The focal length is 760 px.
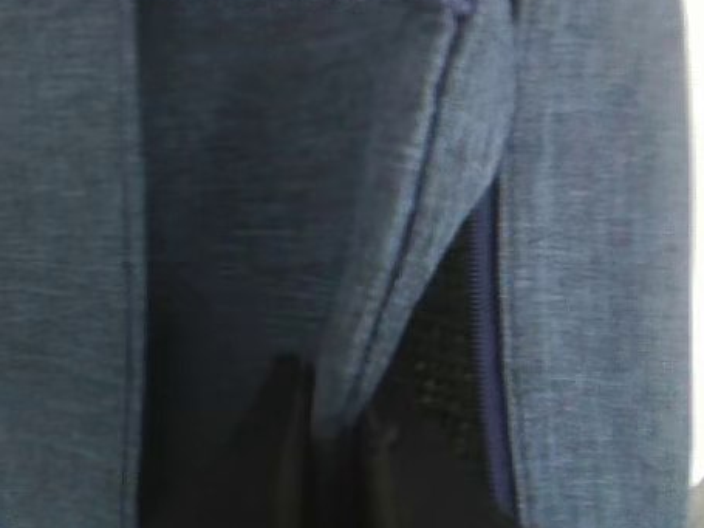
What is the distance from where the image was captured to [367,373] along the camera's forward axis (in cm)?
9.7

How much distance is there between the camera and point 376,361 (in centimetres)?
9.6

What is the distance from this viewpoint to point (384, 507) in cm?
8.1

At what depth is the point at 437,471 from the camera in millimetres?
88

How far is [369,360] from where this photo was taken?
95 millimetres

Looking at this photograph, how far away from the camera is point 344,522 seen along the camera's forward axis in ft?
0.320
